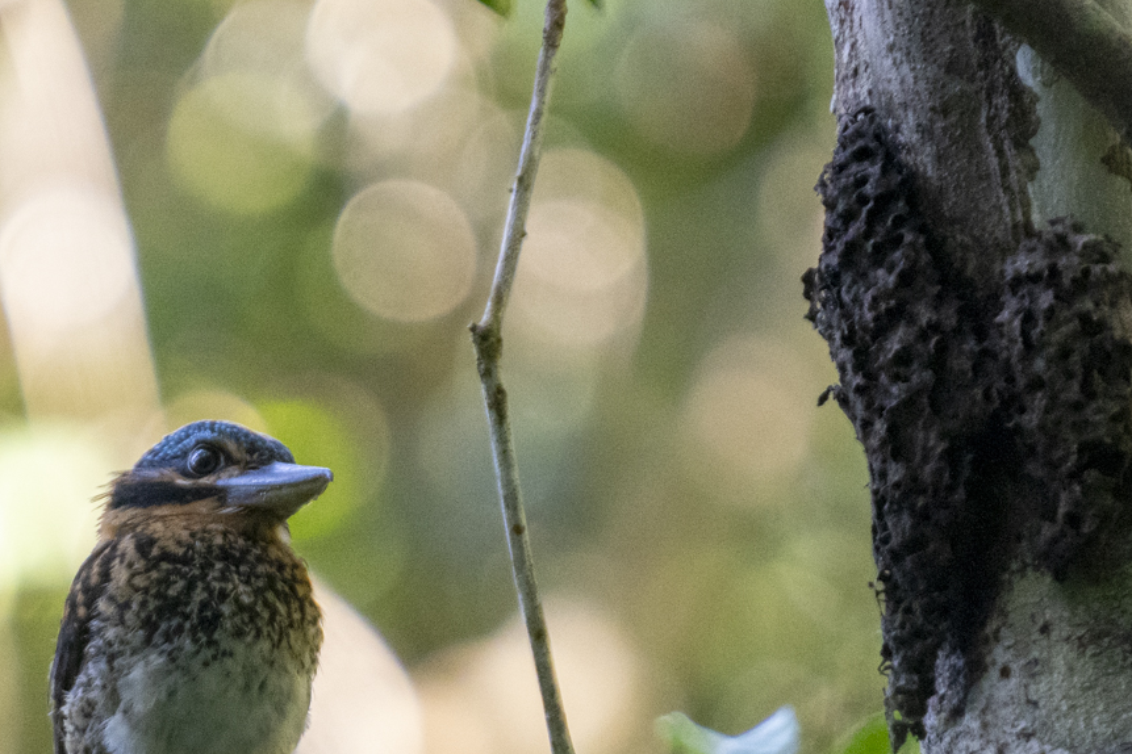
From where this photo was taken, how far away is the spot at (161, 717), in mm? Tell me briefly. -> I'd estimate 1179 mm.
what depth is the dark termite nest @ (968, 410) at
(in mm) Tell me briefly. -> Estimated at 749 mm.
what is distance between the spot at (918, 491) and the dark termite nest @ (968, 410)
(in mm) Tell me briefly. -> Roughly 30 mm.
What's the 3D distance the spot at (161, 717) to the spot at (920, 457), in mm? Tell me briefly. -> roughly 516 mm
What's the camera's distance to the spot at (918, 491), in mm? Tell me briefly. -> Approximately 755 mm.
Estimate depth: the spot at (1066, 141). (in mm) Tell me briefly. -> The spot at (1066, 141) sits about 747 mm away.
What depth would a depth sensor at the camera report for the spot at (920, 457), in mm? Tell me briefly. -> It's about 755 mm away.
